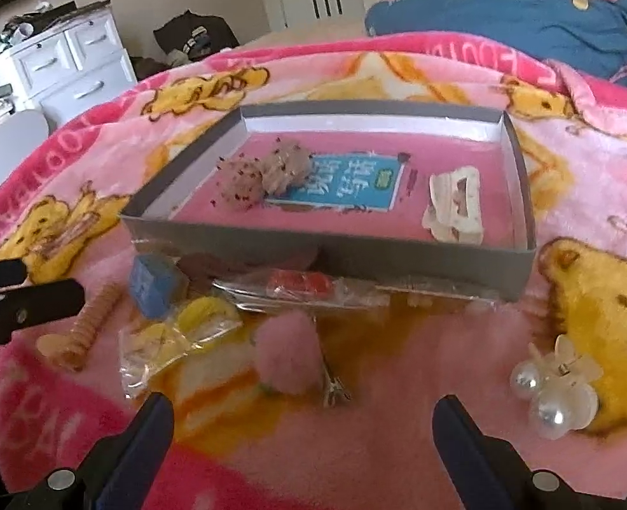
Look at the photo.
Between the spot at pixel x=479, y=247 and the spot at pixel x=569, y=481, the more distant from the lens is the spot at pixel x=479, y=247.
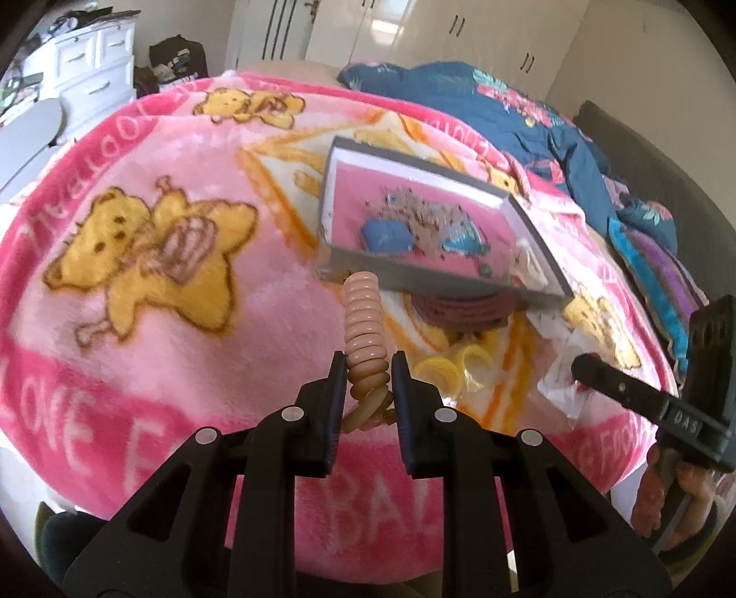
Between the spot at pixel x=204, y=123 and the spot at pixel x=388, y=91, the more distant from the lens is the spot at pixel x=388, y=91.
